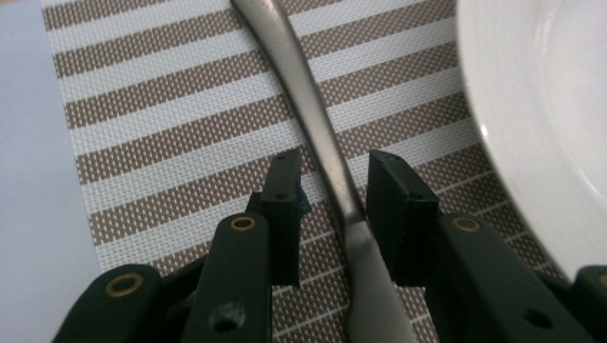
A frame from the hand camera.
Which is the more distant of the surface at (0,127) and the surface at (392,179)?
surface at (0,127)

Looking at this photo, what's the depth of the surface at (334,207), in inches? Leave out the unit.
4.1

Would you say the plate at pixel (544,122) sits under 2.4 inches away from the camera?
No.

